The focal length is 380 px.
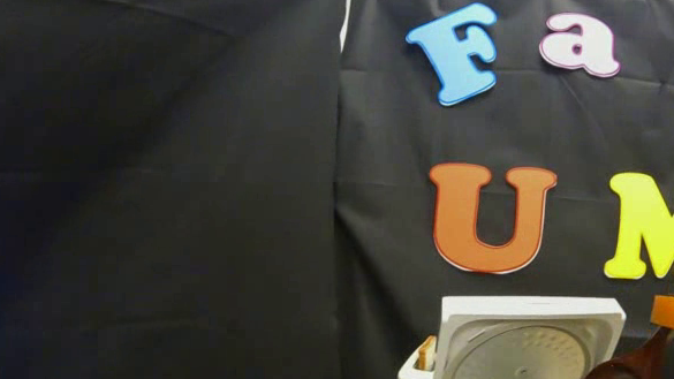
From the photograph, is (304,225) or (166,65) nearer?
(166,65)

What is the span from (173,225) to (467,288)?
662mm

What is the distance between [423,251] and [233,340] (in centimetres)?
49.9

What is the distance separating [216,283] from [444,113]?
696 mm

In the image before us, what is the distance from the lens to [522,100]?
798mm

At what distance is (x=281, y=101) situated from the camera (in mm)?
818

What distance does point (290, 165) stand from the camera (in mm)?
832

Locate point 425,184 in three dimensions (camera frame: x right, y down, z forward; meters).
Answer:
(0.217, -0.015, 0.887)

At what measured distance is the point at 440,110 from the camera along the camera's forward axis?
894 mm

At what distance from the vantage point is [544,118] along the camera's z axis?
769mm

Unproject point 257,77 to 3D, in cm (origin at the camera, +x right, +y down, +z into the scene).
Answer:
(-18.3, -28.0, 77.0)

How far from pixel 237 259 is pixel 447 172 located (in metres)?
0.54

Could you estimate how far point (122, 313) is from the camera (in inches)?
20.92

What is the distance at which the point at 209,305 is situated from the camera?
65.7 cm

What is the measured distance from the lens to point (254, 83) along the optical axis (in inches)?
30.09

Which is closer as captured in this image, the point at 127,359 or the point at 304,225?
the point at 127,359

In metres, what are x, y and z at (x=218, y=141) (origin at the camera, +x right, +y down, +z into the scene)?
(-0.239, -0.112, 0.704)

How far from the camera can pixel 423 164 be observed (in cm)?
89.8

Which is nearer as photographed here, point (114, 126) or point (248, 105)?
point (114, 126)

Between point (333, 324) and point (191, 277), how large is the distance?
0.42m

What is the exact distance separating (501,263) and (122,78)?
90.2 centimetres
